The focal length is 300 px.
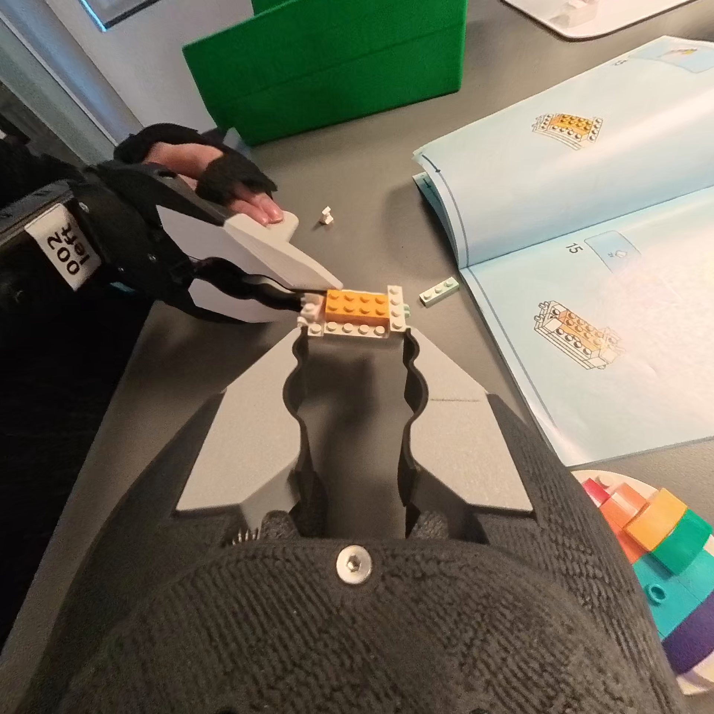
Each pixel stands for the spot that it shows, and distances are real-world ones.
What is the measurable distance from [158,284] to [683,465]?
28.2cm

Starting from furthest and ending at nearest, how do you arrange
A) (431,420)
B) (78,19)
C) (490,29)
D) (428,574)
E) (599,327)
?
(78,19) > (490,29) > (599,327) > (431,420) > (428,574)

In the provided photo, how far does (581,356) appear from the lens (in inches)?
5.79

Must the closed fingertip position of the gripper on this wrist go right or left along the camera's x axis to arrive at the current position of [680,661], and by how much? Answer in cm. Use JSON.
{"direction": "right", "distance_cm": 9.7}

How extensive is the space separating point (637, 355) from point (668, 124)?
13.1 centimetres

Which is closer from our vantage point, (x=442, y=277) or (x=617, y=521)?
(x=617, y=521)

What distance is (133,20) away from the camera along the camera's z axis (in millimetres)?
2021

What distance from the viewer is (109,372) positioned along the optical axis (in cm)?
24.5

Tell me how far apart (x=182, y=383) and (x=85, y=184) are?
0.415 feet

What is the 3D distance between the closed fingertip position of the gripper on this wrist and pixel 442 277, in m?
0.082

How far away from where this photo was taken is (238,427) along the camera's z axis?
8.2 centimetres

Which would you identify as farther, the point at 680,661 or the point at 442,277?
the point at 442,277

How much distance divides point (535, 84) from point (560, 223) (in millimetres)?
199

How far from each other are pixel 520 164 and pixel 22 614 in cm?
38.0

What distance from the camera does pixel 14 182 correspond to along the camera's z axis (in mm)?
236

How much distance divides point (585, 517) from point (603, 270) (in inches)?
6.21

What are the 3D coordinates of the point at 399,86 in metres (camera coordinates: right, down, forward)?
(0.044, -0.277, 0.307)

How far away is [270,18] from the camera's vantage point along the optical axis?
0.887ft

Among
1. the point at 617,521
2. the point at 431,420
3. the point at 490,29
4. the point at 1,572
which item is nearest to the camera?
the point at 431,420

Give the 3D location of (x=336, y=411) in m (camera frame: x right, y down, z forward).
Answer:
(-0.012, 0.031, 0.173)

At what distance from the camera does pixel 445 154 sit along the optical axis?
0.662 feet

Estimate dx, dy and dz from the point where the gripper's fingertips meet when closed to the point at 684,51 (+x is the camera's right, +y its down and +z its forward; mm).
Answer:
(193, -166, 23)

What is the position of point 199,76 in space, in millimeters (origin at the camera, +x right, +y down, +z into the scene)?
(-167, -297, 317)

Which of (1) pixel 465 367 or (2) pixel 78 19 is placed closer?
(1) pixel 465 367

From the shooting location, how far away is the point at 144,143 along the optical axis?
18.0 centimetres

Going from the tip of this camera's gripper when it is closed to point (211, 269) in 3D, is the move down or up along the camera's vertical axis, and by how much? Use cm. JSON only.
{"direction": "up", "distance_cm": 4.0}

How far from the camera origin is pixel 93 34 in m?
2.086
